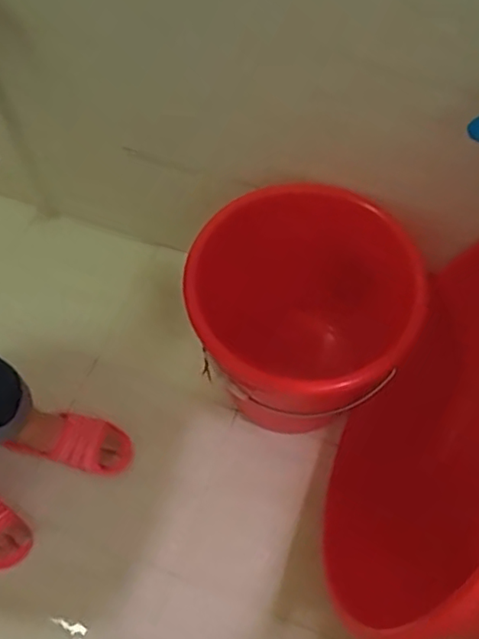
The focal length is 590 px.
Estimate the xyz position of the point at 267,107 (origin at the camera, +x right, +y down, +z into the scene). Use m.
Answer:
(0.044, -0.336, 0.919)

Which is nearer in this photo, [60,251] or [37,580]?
[37,580]

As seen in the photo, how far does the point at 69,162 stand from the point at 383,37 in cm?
63.1

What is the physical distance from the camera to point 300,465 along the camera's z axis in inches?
42.55

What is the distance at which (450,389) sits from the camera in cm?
109.0

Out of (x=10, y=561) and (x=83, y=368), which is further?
(x=83, y=368)

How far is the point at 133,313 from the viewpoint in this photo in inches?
47.49

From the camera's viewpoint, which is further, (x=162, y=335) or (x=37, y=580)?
(x=162, y=335)

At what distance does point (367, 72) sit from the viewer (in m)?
0.813

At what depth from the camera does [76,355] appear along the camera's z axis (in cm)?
116.6

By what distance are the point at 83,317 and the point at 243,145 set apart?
494 millimetres

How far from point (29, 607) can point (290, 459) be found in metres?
0.480

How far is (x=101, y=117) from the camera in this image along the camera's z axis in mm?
1015

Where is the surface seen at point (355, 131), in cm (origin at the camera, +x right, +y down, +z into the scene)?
(17.9, -29.0, 89.3)

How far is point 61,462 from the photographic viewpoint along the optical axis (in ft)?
3.509

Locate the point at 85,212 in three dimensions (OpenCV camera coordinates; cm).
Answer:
(-31.9, -22.4, 123.4)

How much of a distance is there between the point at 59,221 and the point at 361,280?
689 millimetres

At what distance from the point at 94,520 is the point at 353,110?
2.625 feet

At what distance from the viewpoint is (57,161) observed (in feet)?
3.725

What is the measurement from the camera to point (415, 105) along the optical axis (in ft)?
2.751

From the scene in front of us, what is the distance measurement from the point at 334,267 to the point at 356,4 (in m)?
0.459

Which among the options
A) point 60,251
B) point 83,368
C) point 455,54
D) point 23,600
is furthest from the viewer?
point 60,251

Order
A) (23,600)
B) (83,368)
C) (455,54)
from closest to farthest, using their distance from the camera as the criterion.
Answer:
(455,54), (23,600), (83,368)
